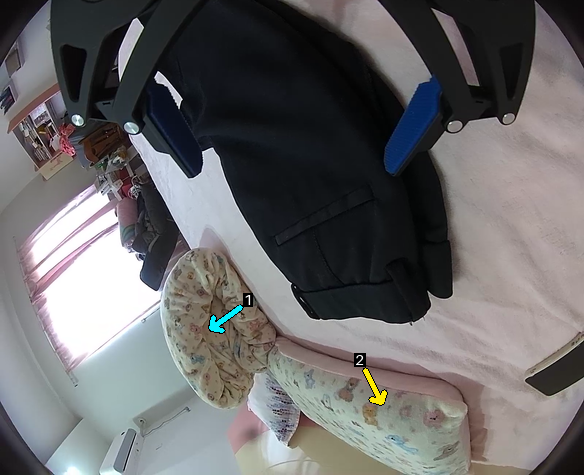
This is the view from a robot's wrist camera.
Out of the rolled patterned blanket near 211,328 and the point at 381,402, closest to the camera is the point at 381,402.
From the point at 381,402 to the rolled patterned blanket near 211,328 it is 551 mm.
